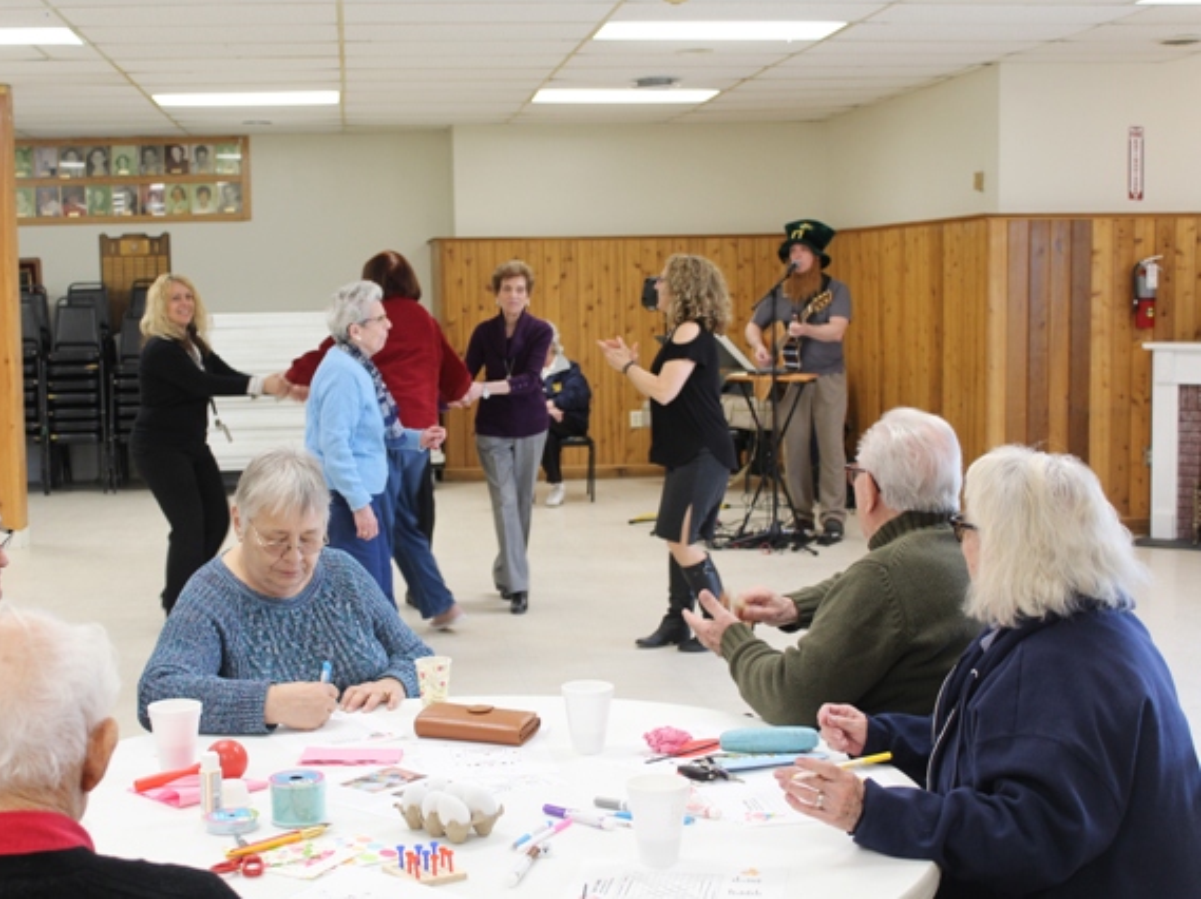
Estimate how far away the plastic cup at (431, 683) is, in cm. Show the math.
Opposite edges: (432, 655), (432, 704)
Real span ≈ 9.5 cm
Apparent span = 704 - 655 = 49 px
Focal length ≈ 1520 px
Depth = focal length · real span / apparent span = 1520 · 9.5 / 49 = 294.7 cm
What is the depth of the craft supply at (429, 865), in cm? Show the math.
Opposite edges: (382, 869), (455, 860)
Real span ≈ 10.3 cm
Apparent span = √((455 - 382)² + (869 - 860)²) = 74 px
Depth = focal length · real span / apparent span = 1520 · 10.3 / 74 = 211.6 cm
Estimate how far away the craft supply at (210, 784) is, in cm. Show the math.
Opposite edges: (207, 750), (207, 818)
Real span ≈ 10.5 cm
Apparent span = 818 - 750 = 68 px
Depth = focal length · real span / apparent span = 1520 · 10.5 / 68 = 234.7 cm
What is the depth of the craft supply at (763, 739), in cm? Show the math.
Opposite edges: (718, 739), (819, 739)
Real span ≈ 17.6 cm
Apparent span = 819 - 718 = 101 px
Depth = focal length · real span / apparent span = 1520 · 17.6 / 101 = 264.9 cm
